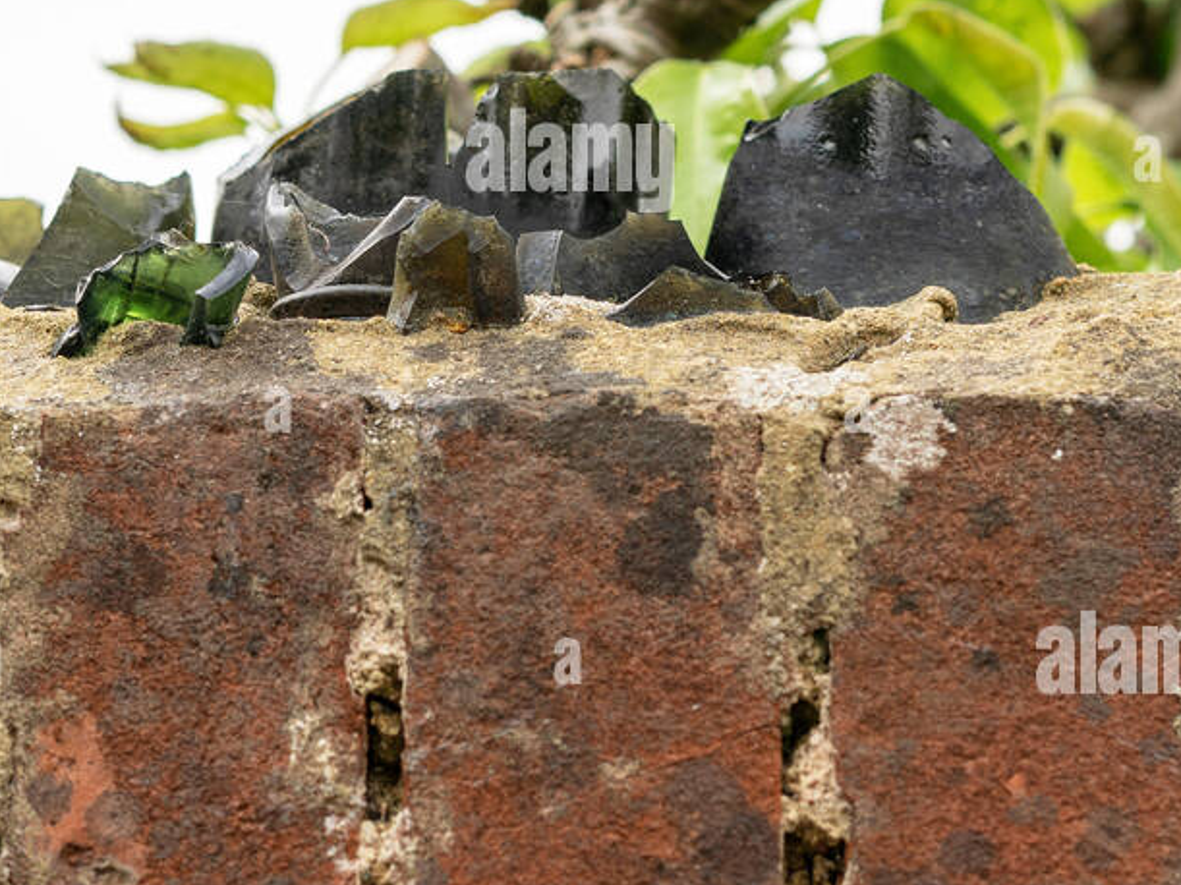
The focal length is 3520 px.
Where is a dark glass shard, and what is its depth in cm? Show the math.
Location: (882, 205)
Edge pixels: (729, 172), (1065, 248)
Size in pixels = sqrt((1065 - 729)**2 + (248 - 172)**2) = 344 px
Actual size ~ 6.2 cm
Distance = focal length * actual size / size in pixels = 3520 * 6.2 / 344 = 63.4 cm
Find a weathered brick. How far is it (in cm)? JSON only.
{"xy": [1013, 758], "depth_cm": 54.1}
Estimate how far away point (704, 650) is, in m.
0.54
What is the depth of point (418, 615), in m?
0.55
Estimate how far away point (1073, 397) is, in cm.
55.2
